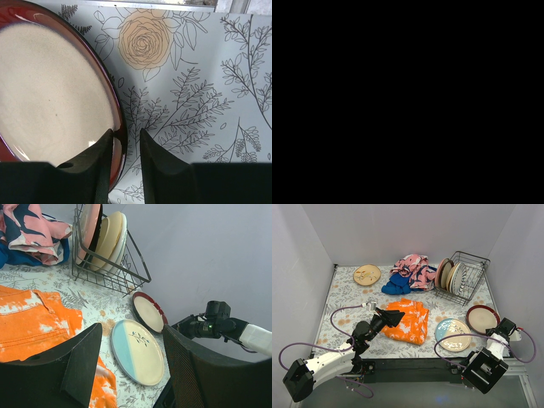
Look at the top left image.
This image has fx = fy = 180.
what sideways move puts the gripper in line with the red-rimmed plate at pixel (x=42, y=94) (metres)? Left by 0.083 m
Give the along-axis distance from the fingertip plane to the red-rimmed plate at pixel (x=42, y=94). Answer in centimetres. About 4.0 cm
